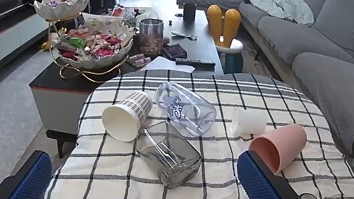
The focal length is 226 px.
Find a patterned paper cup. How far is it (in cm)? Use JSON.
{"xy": [127, 116], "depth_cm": 37.8}
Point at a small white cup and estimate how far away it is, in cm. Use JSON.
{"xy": [248, 123], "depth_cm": 39.1}
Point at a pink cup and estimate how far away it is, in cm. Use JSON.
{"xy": [279, 146], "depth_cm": 29.4}
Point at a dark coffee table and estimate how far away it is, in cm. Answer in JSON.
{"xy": [44, 78], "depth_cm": 78.0}
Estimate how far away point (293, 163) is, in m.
0.34
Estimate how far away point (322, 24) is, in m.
1.41
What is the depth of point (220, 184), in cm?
32.3
